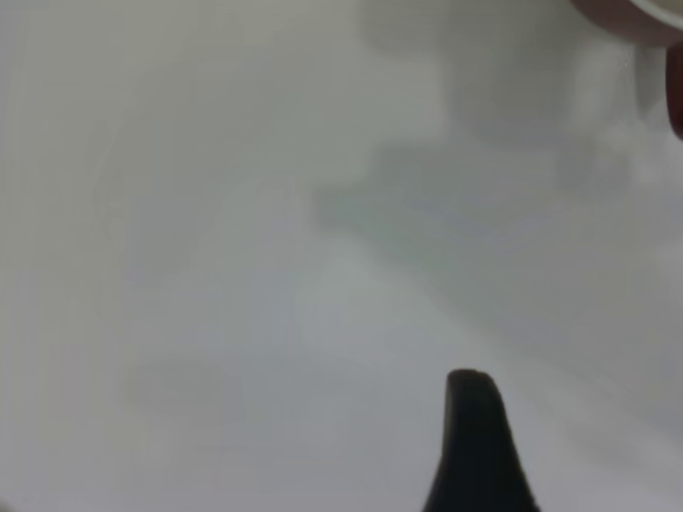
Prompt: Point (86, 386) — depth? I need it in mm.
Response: 386 millimetres

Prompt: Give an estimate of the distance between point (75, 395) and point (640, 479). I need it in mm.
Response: 293 millimetres

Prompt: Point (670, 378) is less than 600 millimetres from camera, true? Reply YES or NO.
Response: YES

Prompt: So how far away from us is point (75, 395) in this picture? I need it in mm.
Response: 389 millimetres

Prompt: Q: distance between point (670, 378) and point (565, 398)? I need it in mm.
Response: 47 millimetres

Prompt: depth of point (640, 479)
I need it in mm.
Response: 345 millimetres

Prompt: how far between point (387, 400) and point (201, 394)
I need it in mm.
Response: 98 millimetres

